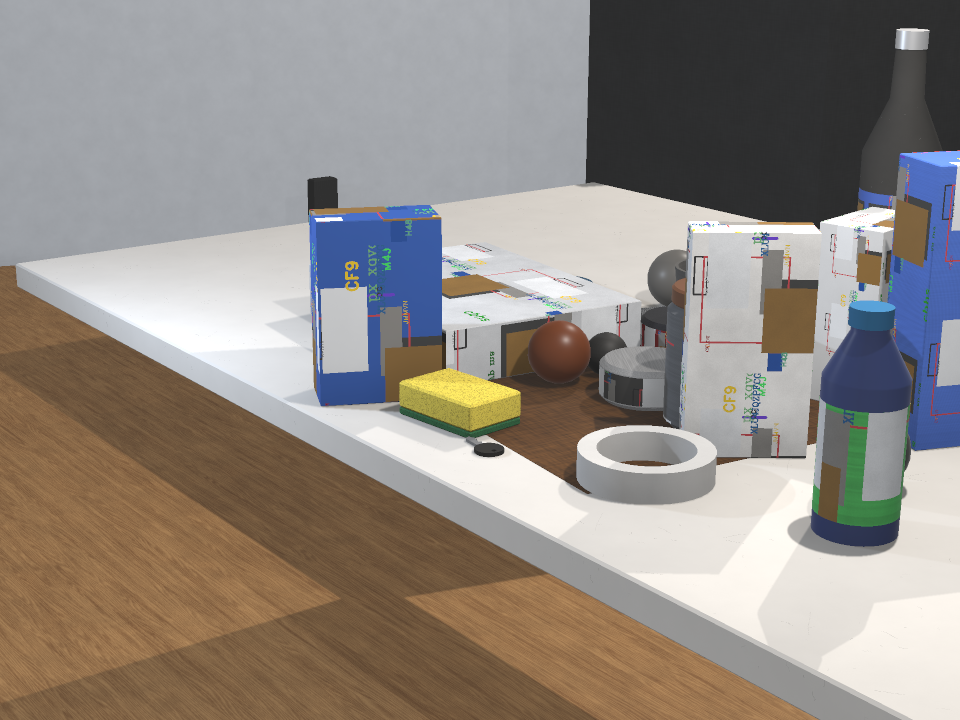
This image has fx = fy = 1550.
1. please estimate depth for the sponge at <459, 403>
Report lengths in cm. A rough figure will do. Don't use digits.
one hundred twenty-six centimetres
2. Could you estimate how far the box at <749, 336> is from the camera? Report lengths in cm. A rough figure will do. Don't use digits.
one hundred nineteen centimetres
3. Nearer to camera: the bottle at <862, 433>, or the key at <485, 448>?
the bottle
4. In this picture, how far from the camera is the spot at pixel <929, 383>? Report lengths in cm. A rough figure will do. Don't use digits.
one hundred twenty-two centimetres
